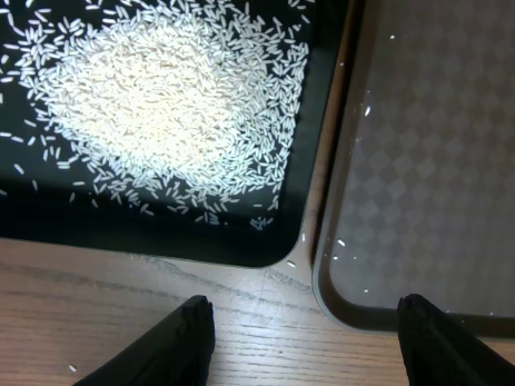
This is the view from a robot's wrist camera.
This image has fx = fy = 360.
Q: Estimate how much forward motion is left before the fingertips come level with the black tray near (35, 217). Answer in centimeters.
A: 11.0 centimeters
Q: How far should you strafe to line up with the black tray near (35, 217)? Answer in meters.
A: 0.158 meters left
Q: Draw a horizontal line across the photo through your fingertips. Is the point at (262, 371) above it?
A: no
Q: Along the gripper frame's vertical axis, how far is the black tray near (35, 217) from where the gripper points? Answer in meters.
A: 0.037 meters down
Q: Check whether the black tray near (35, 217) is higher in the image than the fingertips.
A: yes
